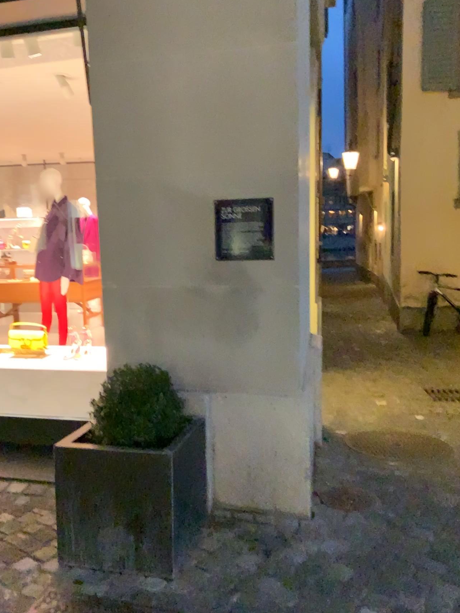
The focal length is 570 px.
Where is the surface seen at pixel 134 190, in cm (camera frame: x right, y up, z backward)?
(-46, 56, -274)

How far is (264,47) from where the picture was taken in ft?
8.21

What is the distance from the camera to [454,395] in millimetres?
5000

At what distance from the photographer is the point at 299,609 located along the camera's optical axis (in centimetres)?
204

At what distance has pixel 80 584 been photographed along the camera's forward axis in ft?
7.07

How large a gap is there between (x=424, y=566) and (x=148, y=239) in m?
1.86

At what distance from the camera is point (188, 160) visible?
2.66 metres

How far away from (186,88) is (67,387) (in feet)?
6.91

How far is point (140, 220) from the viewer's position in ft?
9.05

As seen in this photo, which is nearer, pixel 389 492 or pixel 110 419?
pixel 110 419

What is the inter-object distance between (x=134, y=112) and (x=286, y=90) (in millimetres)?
715

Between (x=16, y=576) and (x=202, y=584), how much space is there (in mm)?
731

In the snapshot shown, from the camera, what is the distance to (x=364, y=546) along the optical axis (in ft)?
8.02

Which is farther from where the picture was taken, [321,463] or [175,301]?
[321,463]

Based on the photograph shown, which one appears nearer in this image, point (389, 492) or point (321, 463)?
point (389, 492)

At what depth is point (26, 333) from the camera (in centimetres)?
416

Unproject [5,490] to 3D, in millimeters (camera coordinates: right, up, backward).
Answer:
(-1180, -965, -2995)

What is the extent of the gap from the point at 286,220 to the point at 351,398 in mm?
2752

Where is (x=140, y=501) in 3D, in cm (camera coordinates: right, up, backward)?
(-35, -76, -224)

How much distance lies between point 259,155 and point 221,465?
1.49 meters

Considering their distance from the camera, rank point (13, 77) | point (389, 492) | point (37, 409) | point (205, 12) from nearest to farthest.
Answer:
1. point (205, 12)
2. point (389, 492)
3. point (37, 409)
4. point (13, 77)

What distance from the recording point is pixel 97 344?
4.10 meters

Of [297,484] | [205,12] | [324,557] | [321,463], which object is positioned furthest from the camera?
[321,463]
